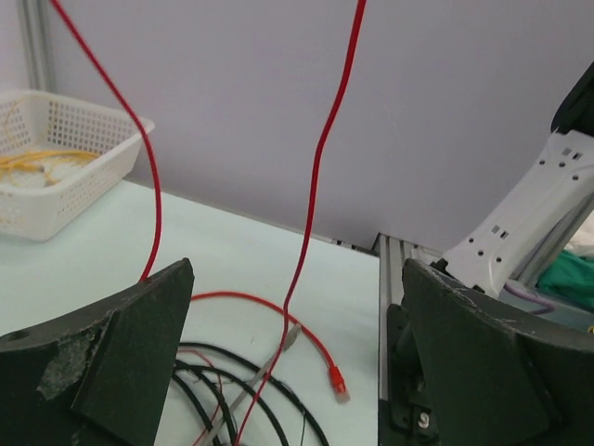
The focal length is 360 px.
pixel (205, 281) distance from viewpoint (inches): 20.4
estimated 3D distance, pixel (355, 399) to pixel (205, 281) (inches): 10.0
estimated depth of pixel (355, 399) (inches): 16.3
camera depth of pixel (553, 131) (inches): 15.1
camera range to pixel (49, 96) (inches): 27.3
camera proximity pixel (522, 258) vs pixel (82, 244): pixel (522, 258)
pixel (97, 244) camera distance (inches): 20.8
